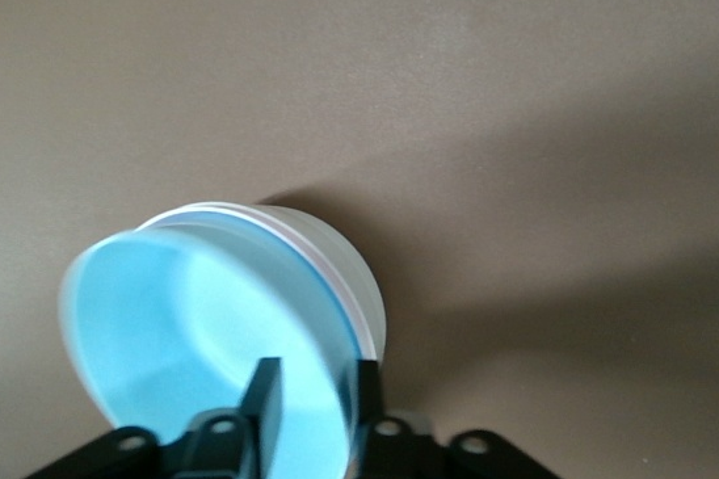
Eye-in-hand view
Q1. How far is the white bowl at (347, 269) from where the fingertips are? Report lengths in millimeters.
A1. 45 millimeters.

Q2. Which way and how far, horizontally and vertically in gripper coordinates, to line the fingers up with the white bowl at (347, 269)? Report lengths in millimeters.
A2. Right by 9 millimeters, then up by 33 millimeters.

